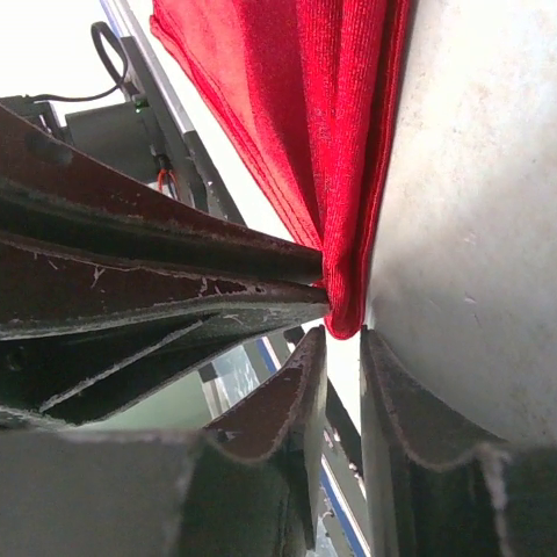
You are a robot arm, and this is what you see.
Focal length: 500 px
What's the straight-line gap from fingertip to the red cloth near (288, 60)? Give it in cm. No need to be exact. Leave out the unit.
8
